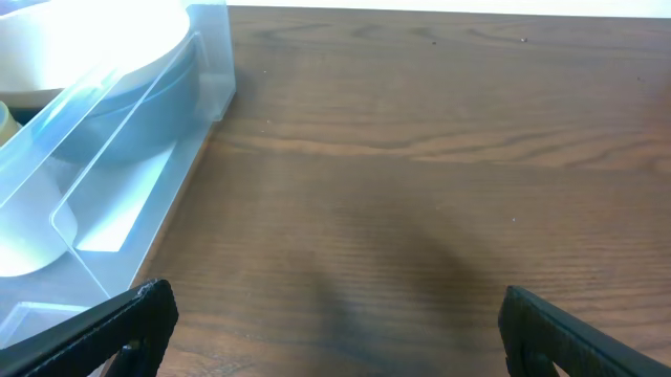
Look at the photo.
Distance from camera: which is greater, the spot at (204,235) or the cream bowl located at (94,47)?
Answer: the cream bowl located at (94,47)
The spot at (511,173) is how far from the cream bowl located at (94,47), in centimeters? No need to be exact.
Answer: approx. 42 centimeters
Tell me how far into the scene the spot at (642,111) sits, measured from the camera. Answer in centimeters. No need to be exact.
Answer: approx. 37 centimeters
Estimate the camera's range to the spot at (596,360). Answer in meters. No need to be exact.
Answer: approx. 0.06 meters
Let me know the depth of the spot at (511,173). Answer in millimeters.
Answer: approx. 304 millimeters
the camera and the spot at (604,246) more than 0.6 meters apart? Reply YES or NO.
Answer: NO
